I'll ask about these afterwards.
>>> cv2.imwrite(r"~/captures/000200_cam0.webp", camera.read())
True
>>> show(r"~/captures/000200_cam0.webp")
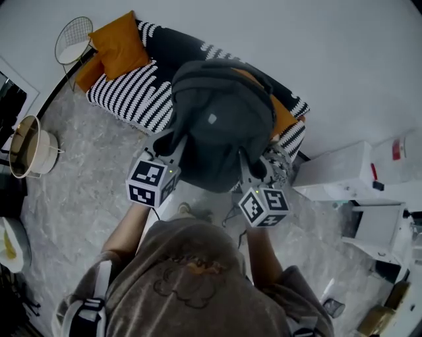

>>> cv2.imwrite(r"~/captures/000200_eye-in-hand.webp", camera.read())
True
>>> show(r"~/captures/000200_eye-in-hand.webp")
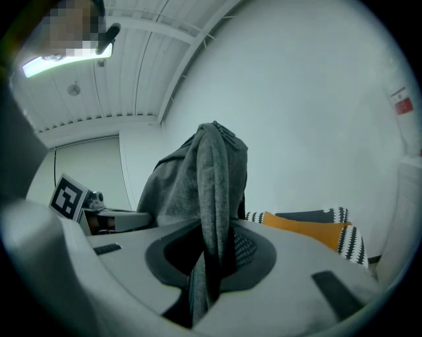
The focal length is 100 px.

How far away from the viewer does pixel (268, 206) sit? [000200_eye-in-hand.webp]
28.6 inches
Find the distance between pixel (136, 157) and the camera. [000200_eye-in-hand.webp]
67.6 inches
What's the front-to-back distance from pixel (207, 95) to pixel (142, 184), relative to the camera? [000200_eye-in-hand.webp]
27.6 inches
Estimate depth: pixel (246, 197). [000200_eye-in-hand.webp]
34.5 inches
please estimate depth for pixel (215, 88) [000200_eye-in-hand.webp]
35.1 inches
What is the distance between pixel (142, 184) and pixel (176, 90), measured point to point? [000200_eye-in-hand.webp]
74.3 inches
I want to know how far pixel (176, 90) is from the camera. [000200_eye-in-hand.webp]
58.8 inches
